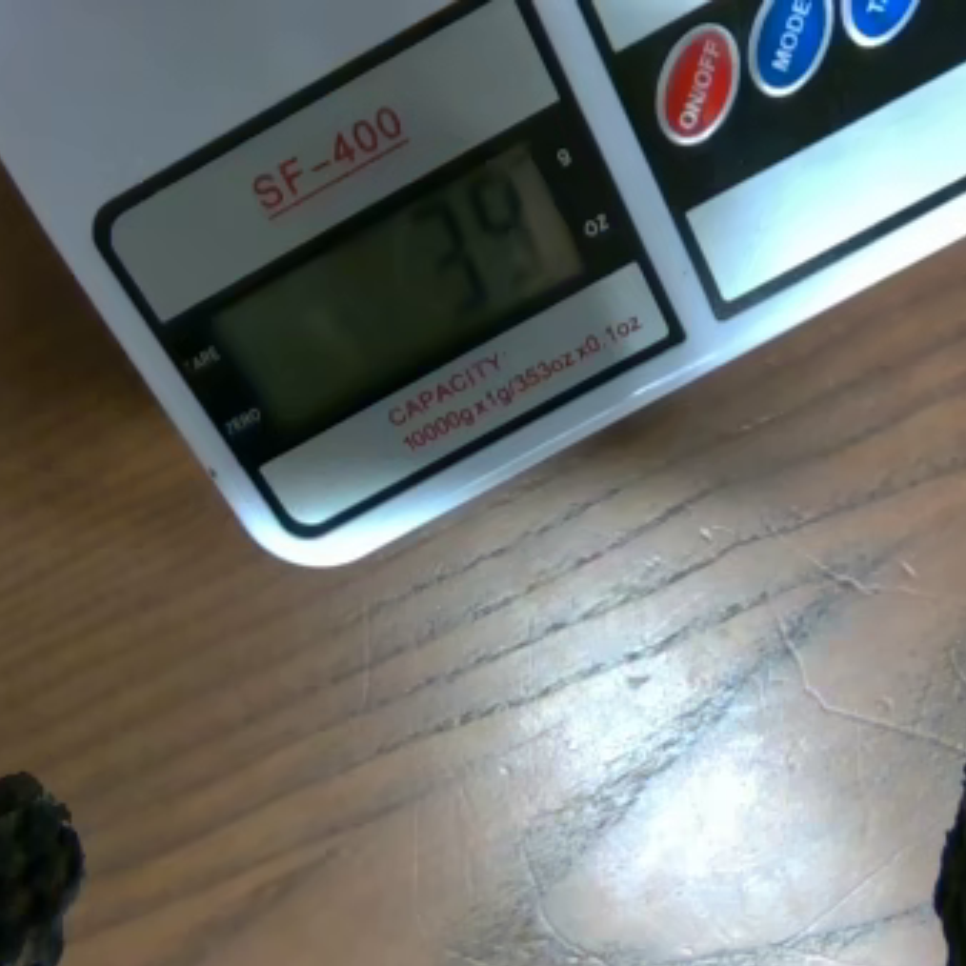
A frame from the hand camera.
> In the end effector frame, what up/down move lines me up with the scale located at (430, 218)?
5.2 centimetres up.
> What move in the gripper's own frame would carry the fingertips to the display located at (341, 330)?
The fingertips need to go 2.5 centimetres left, 3.7 centimetres up and 6.3 centimetres forward.
> From the camera, how far is the scale located at (430, 218)?
13.2 centimetres or so.
> Before grasping the scale located at (430, 218), should you move the gripper right? Write 1 for yes and 0 for no.
0
